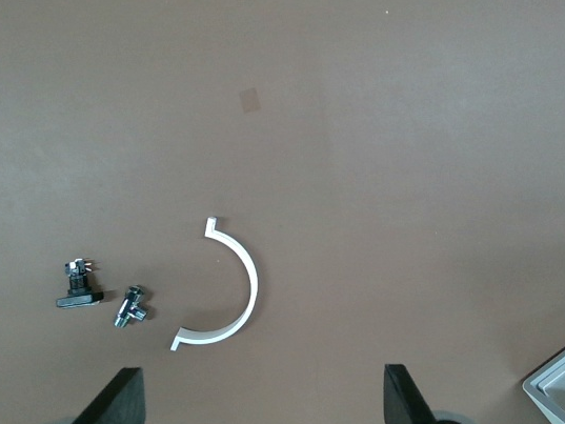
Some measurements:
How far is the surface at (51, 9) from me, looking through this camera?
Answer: approx. 54.6 centimetres
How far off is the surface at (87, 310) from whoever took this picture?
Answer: approx. 58.2 centimetres
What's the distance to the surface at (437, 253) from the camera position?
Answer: approx. 56.5 centimetres
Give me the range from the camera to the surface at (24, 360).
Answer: approx. 59.0 centimetres
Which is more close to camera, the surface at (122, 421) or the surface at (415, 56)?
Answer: the surface at (122, 421)
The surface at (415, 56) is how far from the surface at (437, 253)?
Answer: approx. 26.9 centimetres
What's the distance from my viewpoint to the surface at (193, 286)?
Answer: approx. 57.6 centimetres
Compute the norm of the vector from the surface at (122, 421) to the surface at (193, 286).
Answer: approx. 45.3 centimetres
